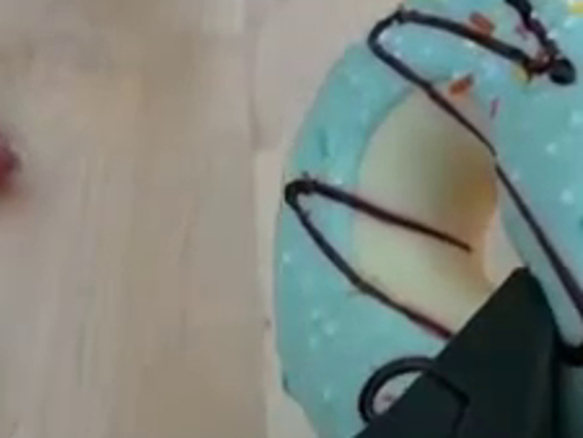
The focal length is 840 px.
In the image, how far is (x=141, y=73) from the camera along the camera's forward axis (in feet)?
1.32

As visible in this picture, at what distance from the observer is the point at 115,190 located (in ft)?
1.15

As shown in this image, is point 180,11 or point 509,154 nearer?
point 509,154

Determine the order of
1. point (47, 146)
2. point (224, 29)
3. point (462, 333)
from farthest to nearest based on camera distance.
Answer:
1. point (224, 29)
2. point (47, 146)
3. point (462, 333)

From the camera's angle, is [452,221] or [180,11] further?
[180,11]

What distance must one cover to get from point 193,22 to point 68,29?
5.7 centimetres

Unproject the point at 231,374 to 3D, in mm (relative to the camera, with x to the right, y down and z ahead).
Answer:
(-18, 51, 294)

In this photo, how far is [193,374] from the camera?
293 millimetres

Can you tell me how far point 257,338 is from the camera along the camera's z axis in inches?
12.04

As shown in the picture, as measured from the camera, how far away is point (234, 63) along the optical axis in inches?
16.49

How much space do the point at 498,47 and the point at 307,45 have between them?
34.5cm

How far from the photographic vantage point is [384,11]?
1.548 ft

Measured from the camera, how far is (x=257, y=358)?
0.30m

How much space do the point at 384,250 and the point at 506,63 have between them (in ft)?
0.10

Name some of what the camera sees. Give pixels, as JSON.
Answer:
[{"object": "donut", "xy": [503, 244]}]

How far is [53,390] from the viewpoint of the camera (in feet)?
0.94

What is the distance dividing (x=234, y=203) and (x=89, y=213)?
53 mm

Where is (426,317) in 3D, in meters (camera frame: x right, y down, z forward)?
(0.018, 0.013, 0.111)
